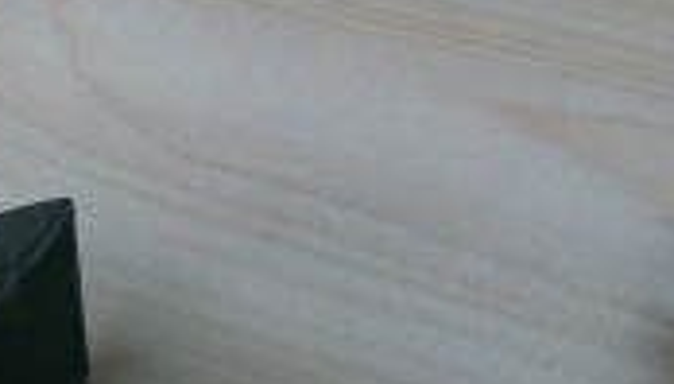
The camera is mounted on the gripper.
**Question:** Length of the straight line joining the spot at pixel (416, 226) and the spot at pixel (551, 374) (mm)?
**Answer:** About 25 mm apart.

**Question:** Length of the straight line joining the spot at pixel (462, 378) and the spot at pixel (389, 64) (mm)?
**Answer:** About 48 mm apart.

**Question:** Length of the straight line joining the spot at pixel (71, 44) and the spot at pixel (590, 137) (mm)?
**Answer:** About 77 mm apart.

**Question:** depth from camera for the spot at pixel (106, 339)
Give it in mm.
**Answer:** I'd say 104 mm.

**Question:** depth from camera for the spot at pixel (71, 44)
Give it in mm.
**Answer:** 127 mm, roughly.

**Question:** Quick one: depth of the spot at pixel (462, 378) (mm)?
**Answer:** Somewhere near 102 mm.

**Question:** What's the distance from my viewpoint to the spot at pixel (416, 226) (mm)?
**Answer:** 112 mm or so.

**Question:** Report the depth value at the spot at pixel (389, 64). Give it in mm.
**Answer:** I'd estimate 125 mm.

